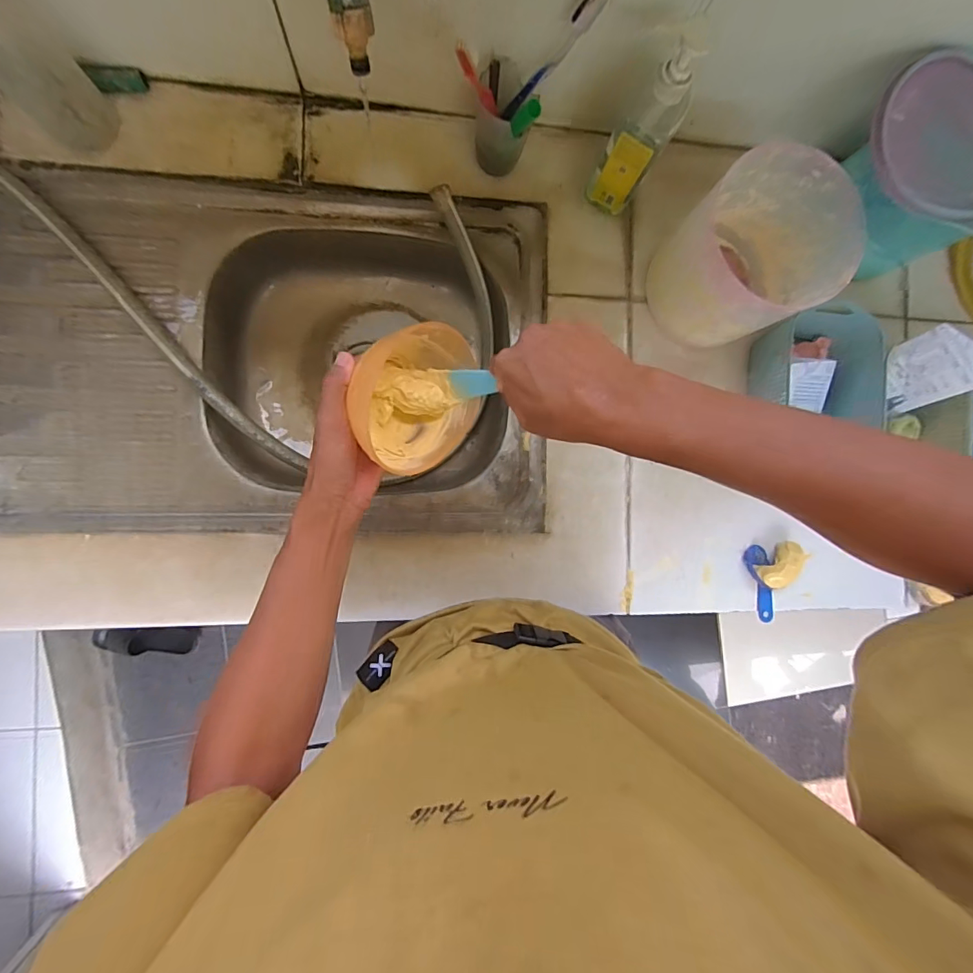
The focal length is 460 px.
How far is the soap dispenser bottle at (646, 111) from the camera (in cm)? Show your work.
Endpoints: (711, 0), (604, 212)
Real size ≈ 24.9 cm
Size in pixels = sqrt((711 - 604)^2 + (212 - 0)^2) = 237 px
Distance from the camera = focal length * real size / size in pixels = 460 * 24.9 / 237 = 48.3 cm
